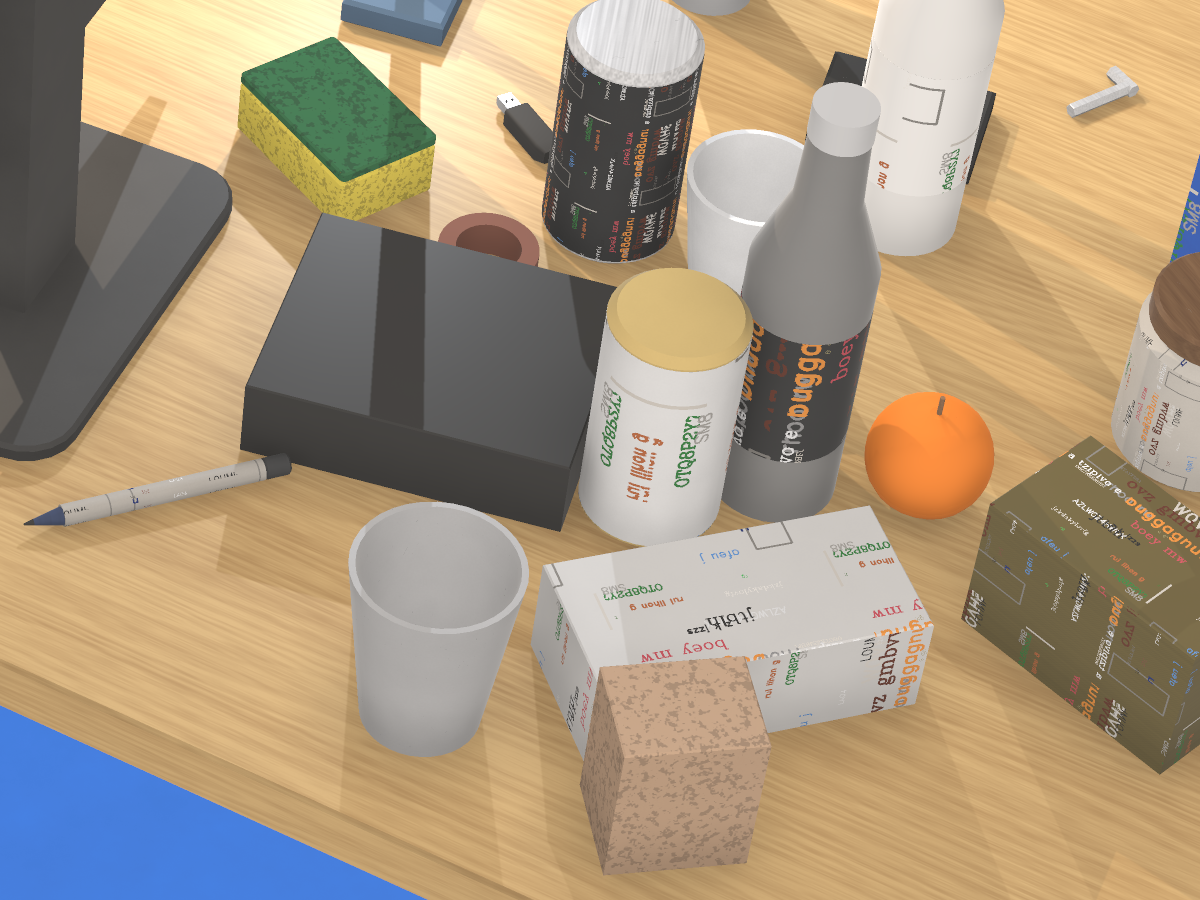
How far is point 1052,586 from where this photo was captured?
2049 mm

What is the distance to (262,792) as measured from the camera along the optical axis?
1998mm

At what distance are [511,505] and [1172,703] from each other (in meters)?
0.32

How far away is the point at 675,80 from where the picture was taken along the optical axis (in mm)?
2171

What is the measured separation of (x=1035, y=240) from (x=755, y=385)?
10.62 inches

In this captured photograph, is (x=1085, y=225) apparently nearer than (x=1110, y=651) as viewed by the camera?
No

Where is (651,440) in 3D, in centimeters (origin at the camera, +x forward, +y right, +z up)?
(206.5, 2.3, 0.4)

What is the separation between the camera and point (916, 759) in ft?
6.71

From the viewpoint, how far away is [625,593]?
2.02 meters

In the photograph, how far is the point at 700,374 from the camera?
2.04m

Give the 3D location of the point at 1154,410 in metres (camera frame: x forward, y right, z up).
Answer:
(2.156, 0.259, 0.018)

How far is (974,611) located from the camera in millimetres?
2099

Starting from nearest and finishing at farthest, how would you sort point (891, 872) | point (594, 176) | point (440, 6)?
point (891, 872)
point (594, 176)
point (440, 6)

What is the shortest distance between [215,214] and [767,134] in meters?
0.27

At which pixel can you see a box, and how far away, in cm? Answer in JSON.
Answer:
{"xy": [431, 372], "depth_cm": 212.2}

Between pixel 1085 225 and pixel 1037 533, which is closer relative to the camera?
pixel 1037 533

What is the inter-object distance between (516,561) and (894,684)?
0.19m

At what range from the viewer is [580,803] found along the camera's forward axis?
6.578ft
